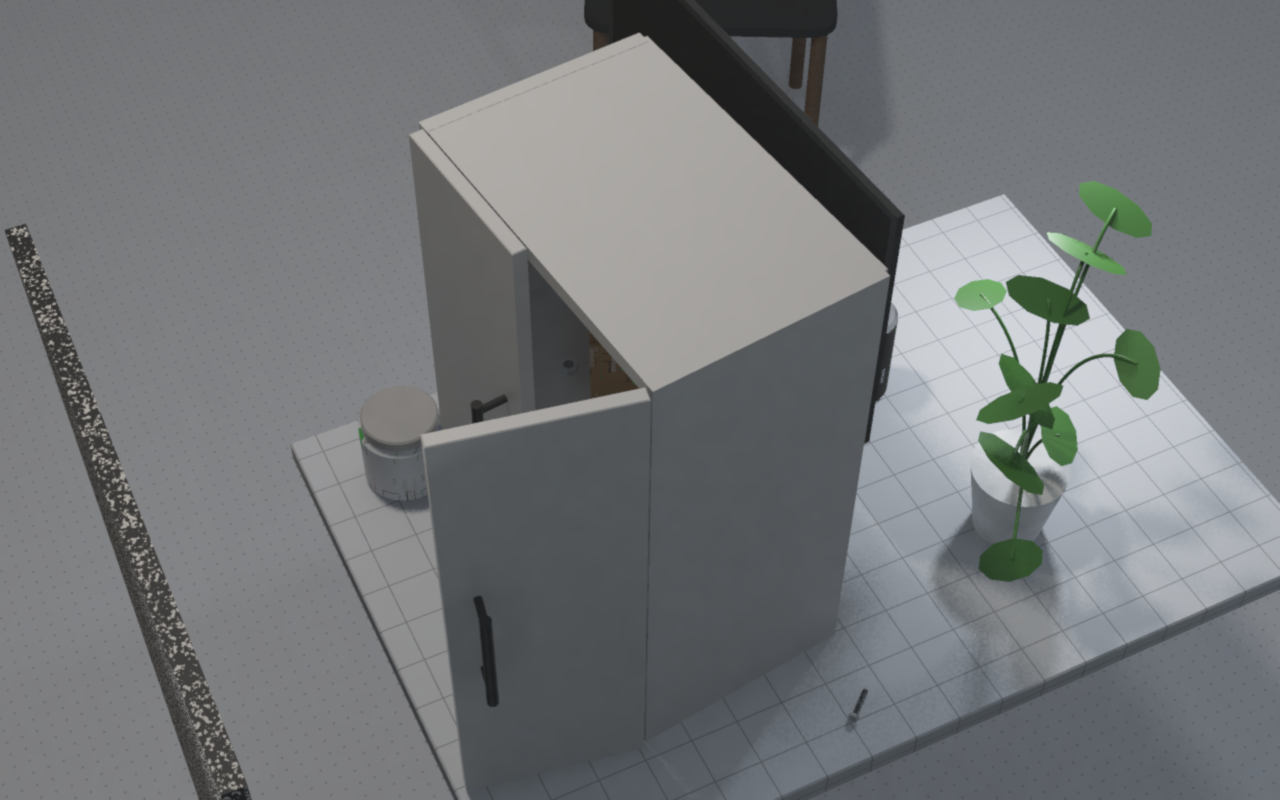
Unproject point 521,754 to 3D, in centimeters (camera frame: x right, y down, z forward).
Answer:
(-11.2, 33.4, 177.7)

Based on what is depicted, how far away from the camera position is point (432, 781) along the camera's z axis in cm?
279.7

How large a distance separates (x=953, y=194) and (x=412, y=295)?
1057mm

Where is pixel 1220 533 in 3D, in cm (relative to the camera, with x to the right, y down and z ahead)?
(61.9, 14.2, 201.1)

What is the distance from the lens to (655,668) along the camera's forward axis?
1749mm

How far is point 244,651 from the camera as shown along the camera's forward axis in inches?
115.86

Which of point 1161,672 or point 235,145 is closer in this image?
point 1161,672

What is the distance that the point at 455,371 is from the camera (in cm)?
181.3

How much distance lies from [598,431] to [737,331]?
139 mm

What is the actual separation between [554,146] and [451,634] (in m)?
0.427

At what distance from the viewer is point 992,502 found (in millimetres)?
1931

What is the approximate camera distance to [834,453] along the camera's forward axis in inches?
65.83

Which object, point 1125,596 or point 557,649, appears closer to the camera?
point 557,649

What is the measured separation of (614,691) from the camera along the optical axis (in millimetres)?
1740

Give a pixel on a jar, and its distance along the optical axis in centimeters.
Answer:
[397,440], 195.9 centimeters

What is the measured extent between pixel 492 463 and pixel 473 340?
0.302 m

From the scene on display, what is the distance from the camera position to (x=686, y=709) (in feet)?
6.045

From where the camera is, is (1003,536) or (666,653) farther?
(1003,536)
